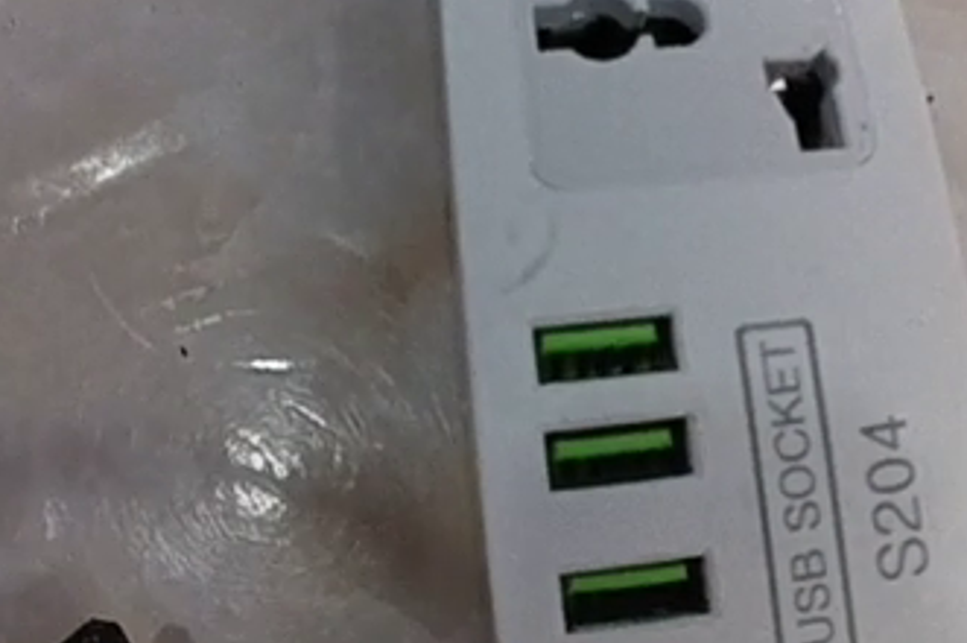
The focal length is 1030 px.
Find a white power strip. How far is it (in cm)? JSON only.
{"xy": [752, 545], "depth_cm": 8.4}
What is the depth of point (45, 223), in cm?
12.1
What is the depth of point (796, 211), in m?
0.09
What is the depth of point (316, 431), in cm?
11.4
